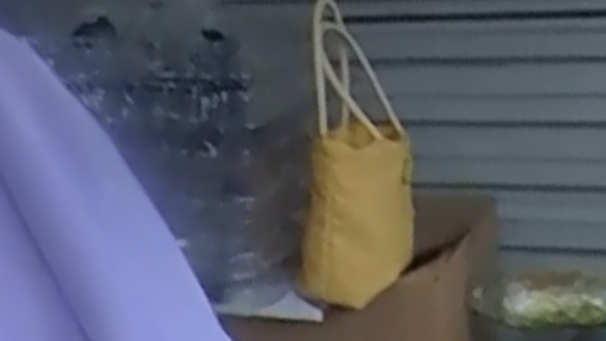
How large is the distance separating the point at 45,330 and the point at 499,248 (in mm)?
1059

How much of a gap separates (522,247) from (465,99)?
0.190 metres

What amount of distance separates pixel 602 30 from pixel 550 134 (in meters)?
0.143

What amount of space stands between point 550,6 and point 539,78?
0.277 feet

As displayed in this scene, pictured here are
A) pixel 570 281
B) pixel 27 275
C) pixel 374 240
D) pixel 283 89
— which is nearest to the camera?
pixel 27 275

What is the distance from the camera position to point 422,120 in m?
1.246

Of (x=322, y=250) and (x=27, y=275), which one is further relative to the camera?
(x=322, y=250)

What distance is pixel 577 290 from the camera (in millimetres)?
911

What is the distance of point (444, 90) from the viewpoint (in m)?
1.220

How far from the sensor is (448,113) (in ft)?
3.999

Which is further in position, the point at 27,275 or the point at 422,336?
the point at 422,336

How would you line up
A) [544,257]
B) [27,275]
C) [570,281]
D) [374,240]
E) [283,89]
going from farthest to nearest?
1. [544,257]
2. [283,89]
3. [570,281]
4. [374,240]
5. [27,275]

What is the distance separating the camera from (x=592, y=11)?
109.7cm

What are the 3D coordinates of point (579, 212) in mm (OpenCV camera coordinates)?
(317, 48, 1137)

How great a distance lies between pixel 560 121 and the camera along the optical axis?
1.140 metres

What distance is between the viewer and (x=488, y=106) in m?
1.185

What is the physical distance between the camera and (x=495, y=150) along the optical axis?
1.195 meters

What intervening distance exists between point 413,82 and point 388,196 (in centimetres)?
41.3

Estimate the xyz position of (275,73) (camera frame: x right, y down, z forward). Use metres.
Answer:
(-0.029, -0.101, 1.056)

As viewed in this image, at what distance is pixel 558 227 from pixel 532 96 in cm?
15.5

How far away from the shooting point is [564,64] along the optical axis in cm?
111.5

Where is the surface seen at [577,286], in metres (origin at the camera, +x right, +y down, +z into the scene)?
(0.253, 0.107, 0.916)

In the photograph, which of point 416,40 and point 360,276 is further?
point 416,40
